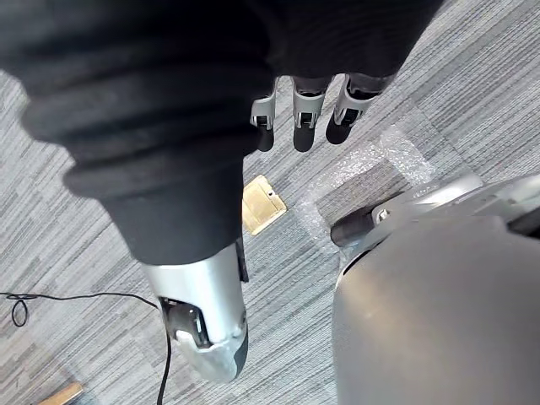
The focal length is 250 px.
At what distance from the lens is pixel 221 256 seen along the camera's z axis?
0.206ft

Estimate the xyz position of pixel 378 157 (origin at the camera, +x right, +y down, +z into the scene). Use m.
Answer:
(0.244, -0.114, 0.538)

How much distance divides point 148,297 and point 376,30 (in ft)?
2.538

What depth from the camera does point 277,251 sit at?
1.983ft

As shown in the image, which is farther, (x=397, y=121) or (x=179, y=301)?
(x=397, y=121)

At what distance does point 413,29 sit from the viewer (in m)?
0.066

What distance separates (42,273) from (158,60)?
1050mm

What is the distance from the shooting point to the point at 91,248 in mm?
755

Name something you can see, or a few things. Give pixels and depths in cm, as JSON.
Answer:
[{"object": "brass floor plate", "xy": [263, 205], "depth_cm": 61.2}]

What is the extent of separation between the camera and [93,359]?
29.73 inches

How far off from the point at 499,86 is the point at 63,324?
1.254 metres

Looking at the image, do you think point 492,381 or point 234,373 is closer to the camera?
point 492,381

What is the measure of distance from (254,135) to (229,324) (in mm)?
52

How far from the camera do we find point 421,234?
12.6cm

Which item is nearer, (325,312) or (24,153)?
(325,312)

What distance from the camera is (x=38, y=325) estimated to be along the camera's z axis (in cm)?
81.9

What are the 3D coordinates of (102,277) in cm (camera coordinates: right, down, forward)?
(-46.2, 19.0, 74.4)

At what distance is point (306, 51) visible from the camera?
2.71 inches
